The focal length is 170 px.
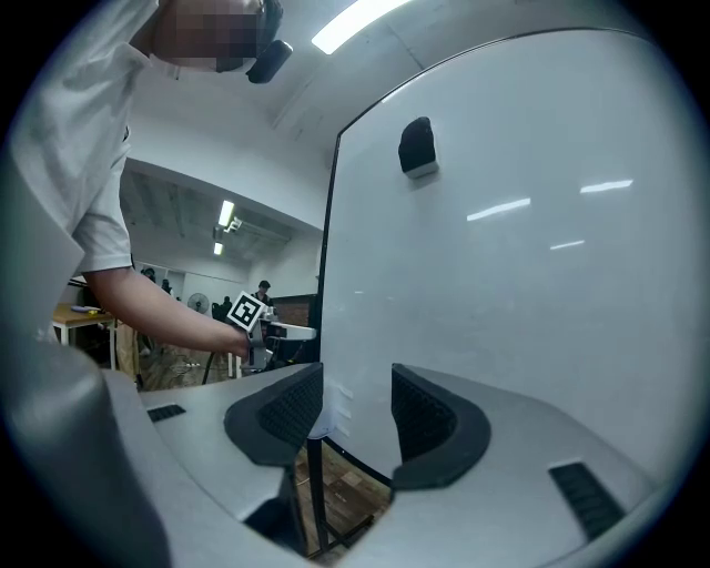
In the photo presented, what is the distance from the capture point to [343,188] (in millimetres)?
379

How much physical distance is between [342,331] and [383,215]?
8.55 inches

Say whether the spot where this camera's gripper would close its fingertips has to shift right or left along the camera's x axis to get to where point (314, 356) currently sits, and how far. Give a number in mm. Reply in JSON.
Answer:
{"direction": "left", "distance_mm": 85}

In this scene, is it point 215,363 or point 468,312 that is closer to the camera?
point 468,312

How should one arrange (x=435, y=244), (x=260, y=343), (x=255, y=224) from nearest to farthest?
(x=435, y=244)
(x=260, y=343)
(x=255, y=224)

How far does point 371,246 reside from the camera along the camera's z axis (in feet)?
0.921

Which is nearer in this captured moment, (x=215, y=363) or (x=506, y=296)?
(x=506, y=296)

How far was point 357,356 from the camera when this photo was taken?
26.2cm

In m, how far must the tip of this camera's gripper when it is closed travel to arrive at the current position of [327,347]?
0.234

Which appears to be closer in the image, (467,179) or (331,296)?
(467,179)

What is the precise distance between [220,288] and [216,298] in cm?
36.4

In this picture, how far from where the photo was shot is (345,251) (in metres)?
0.329

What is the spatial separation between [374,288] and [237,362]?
227.7 cm

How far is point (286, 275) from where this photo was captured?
3.451 metres

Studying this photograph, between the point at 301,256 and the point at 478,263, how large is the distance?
10.829 feet

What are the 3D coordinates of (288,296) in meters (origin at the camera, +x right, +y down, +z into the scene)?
(-1.347, 0.286, 3.173)

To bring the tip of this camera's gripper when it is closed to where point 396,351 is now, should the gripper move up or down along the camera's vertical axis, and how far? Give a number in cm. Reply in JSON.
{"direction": "down", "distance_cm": 4.0}

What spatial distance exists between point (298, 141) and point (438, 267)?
8.830 feet

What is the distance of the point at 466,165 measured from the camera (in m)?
0.175

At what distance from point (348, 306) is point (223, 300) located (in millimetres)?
6521

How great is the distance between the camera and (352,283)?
300 mm

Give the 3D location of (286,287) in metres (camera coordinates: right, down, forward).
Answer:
(-1.463, 0.115, 3.334)

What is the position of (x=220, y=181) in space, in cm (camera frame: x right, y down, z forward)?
(-136.8, -101.4, 123.9)

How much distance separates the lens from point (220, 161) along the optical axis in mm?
1208

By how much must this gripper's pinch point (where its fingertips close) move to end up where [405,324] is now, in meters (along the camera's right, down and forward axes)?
(0.071, 0.003, 0.106)

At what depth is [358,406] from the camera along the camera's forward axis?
0.786ft

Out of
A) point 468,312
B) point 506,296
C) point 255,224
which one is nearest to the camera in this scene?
point 506,296
